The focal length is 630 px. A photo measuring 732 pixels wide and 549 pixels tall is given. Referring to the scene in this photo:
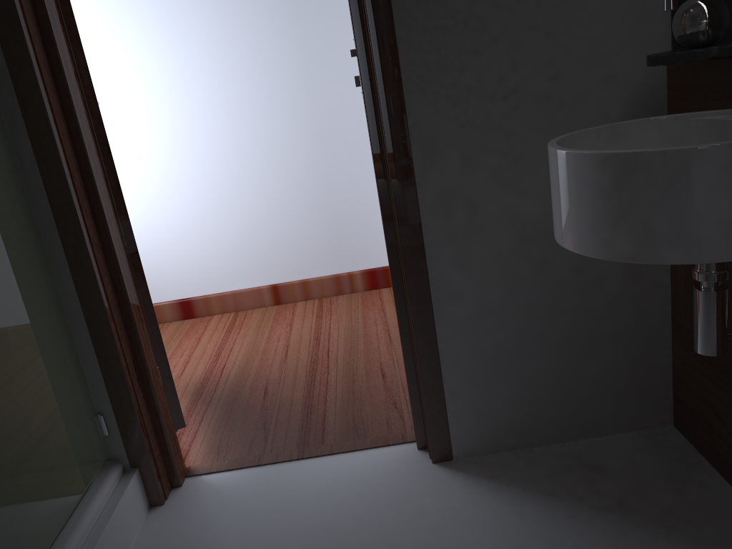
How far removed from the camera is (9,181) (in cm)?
142

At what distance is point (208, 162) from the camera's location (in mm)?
3047

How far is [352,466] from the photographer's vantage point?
1.78 metres

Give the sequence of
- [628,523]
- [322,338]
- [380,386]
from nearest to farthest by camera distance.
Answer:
[628,523], [380,386], [322,338]

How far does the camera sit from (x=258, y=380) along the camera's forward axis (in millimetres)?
2414

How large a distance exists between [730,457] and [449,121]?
1.00 meters

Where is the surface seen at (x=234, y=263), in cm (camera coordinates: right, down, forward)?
(-66, -6, 320)

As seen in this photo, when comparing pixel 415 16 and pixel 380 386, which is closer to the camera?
pixel 415 16

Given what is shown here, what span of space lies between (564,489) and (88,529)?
3.72 feet

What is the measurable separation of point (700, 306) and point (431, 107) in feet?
2.35

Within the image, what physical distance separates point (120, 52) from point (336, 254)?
1365 mm

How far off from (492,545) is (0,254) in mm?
1238

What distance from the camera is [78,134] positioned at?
153 centimetres

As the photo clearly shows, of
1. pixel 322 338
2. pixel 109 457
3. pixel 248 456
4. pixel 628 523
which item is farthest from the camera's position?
pixel 322 338

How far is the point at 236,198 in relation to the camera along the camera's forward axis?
10.2ft

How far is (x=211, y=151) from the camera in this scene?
9.95 feet

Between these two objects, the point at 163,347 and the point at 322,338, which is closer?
the point at 163,347

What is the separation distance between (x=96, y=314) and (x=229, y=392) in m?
0.86

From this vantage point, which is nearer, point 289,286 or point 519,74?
point 519,74

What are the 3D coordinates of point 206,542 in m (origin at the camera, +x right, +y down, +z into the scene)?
(-0.39, 0.66, 1.57)

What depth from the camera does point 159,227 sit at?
3.13 metres

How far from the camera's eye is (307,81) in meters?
2.95

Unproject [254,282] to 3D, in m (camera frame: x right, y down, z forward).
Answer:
(-0.57, 0.04, 3.23)
